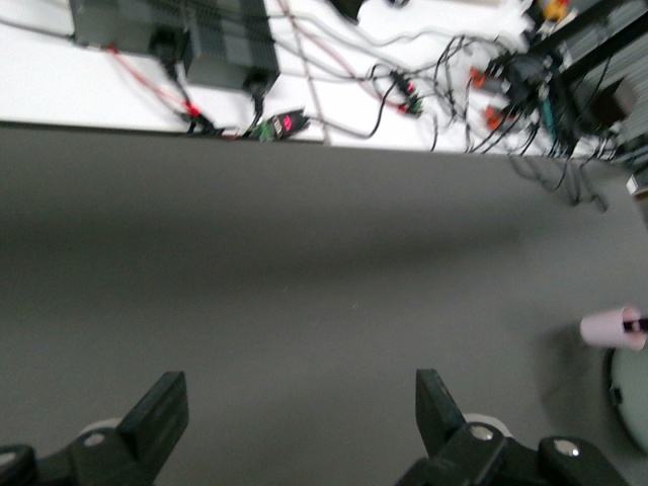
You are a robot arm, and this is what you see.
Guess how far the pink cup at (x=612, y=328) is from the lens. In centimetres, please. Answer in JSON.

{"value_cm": 75.1}

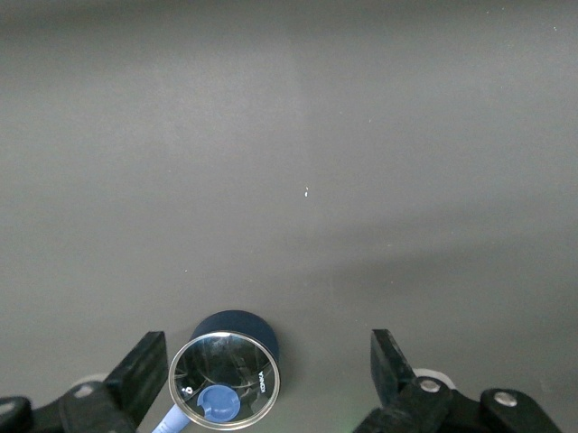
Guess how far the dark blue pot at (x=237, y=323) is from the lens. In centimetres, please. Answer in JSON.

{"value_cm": 56.9}

